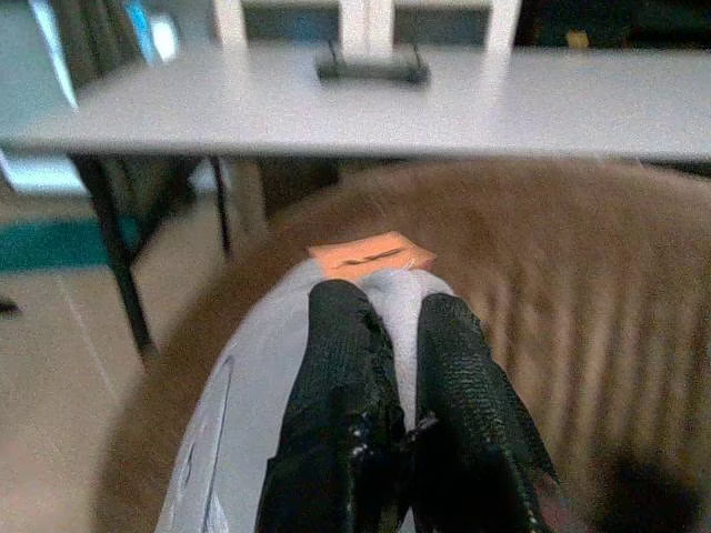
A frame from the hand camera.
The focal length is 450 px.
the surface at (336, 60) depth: 912 mm
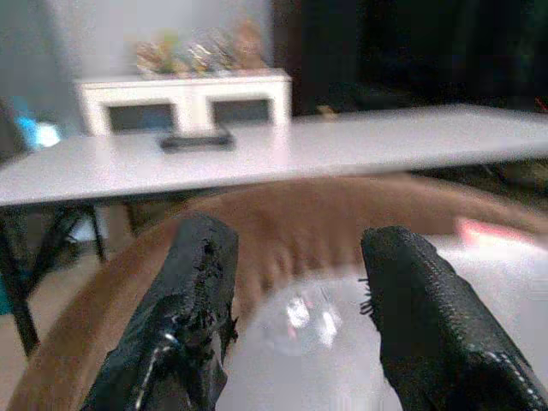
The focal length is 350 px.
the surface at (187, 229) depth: 82 mm
